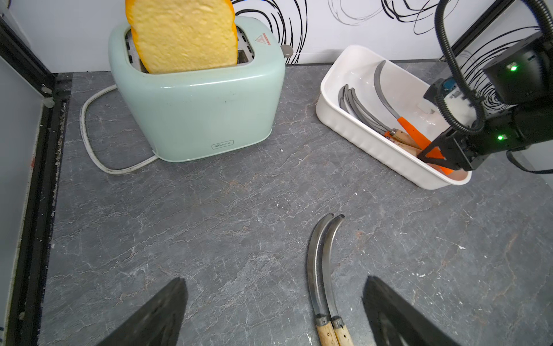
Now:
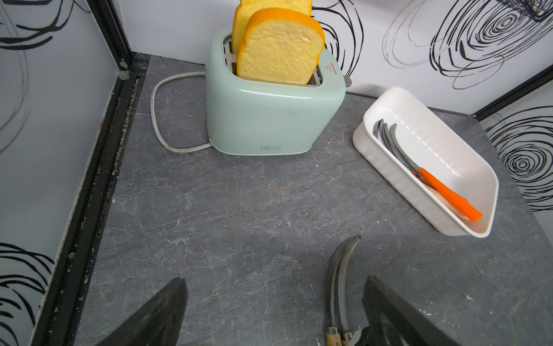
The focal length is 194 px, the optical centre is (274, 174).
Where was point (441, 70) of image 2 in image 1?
[398, 17]
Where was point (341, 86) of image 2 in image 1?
[278, 57]
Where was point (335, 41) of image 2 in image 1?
[276, 10]
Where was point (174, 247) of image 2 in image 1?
[132, 279]
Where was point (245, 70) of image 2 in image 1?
[154, 63]
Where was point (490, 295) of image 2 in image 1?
[482, 239]
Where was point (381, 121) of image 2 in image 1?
[346, 86]
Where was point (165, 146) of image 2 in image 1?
[104, 170]
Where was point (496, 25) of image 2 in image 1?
out of view
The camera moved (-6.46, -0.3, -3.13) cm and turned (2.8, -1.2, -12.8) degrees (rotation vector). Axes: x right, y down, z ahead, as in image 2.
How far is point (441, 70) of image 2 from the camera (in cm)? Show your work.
Match in image 1: (398, 17)
Lens distortion: small, but non-square pixels can throw off triangulation
Estimated depth ≈ 59.2 cm
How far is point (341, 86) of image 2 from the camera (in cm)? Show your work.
Match in image 1: (278, 57)
Lens distortion: small, but non-square pixels can throw off triangulation
Estimated depth ≈ 31.5 cm
